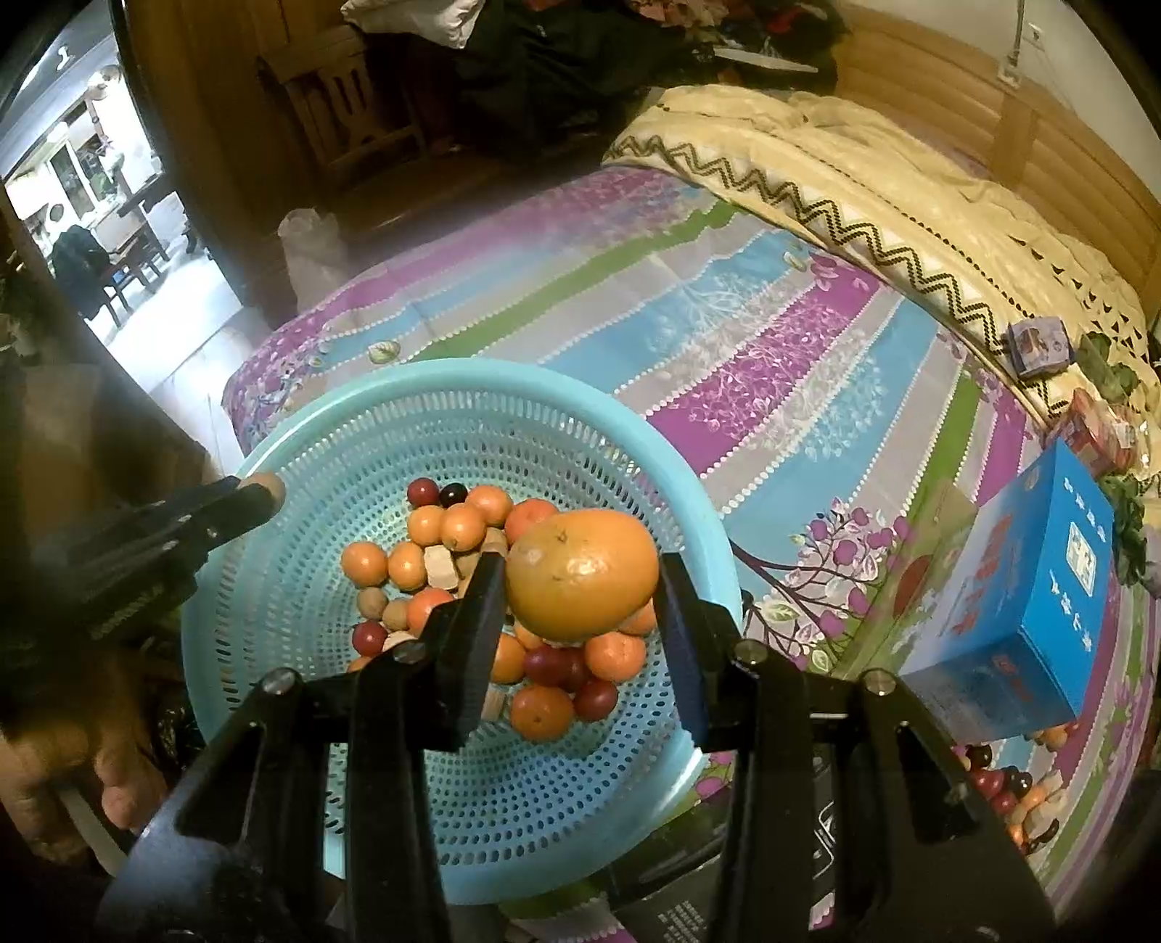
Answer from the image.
To reach the large orange at pixel (585, 574), the light blue perforated basket at pixel (291, 465) would have to move horizontally in the image, toward the right.
Pushing the light blue perforated basket at pixel (291, 465) to the large orange at pixel (585, 574) moves it, in depth from the camera, closer
